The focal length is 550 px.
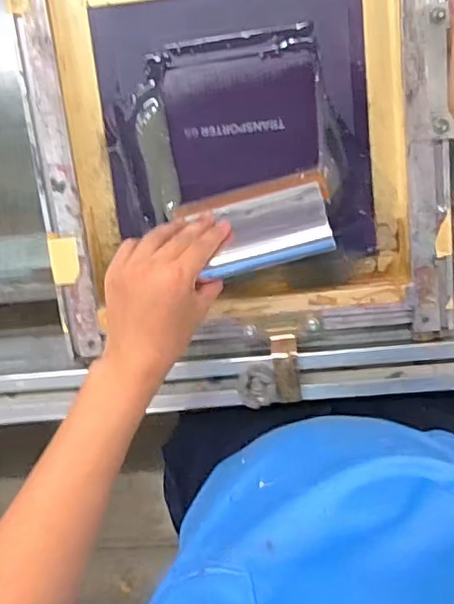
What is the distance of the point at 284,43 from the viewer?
1.641ft

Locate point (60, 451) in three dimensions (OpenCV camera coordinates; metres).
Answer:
(-0.121, 0.106, 0.420)

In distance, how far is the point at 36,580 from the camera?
0.378 m

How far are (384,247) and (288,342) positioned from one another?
0.137 meters

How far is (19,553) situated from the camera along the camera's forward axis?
1.255 ft

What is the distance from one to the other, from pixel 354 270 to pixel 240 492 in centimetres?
27.0

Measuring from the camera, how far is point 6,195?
0.593 metres

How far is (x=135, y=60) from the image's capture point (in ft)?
1.693

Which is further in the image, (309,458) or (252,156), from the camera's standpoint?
(252,156)

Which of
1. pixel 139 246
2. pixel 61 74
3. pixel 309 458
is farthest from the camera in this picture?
pixel 61 74

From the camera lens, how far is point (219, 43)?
19.95 inches

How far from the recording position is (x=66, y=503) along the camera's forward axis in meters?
0.401

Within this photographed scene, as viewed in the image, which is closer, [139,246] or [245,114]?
[139,246]

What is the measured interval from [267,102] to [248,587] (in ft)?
1.345

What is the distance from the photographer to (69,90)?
0.525 m

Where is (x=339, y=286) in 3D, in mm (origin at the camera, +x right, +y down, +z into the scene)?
(118, -20, 573)

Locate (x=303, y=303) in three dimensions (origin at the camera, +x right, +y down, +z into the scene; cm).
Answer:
(7.7, -0.1, 55.7)

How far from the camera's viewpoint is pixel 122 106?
0.531 m

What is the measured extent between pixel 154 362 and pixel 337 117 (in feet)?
0.952

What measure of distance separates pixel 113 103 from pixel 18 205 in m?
0.158

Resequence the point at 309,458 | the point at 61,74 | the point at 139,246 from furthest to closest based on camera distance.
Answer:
the point at 61,74, the point at 139,246, the point at 309,458

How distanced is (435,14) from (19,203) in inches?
17.80
